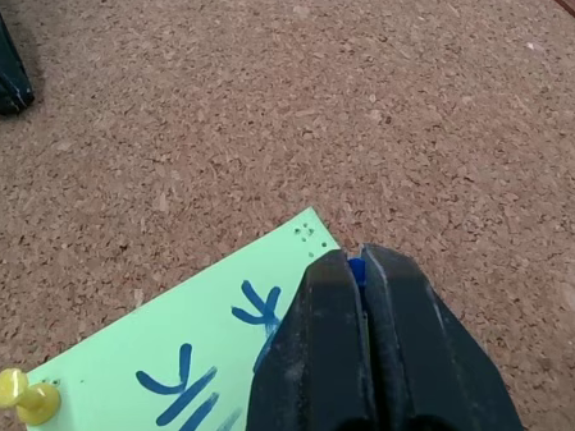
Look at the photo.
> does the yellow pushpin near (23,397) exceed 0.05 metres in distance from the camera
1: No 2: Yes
2
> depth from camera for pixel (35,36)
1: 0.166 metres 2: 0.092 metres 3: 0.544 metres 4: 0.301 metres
1
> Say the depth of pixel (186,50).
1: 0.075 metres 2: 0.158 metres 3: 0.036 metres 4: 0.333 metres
2
